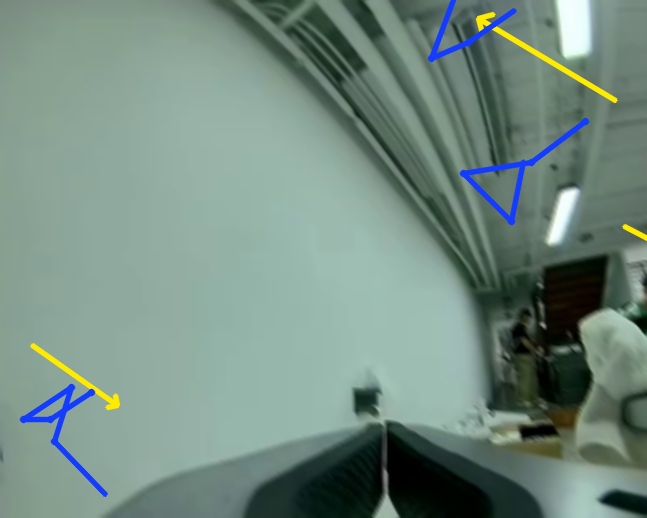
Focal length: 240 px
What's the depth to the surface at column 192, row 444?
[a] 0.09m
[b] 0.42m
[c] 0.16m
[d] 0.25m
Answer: b
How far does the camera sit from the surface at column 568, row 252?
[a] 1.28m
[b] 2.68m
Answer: b
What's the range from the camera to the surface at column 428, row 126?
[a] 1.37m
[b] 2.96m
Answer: a
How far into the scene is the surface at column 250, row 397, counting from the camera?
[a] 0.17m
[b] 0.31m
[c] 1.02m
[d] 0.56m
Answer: d
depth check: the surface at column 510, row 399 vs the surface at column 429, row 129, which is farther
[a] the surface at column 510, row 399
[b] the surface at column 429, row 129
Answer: a
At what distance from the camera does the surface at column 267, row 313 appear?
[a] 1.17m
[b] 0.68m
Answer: b
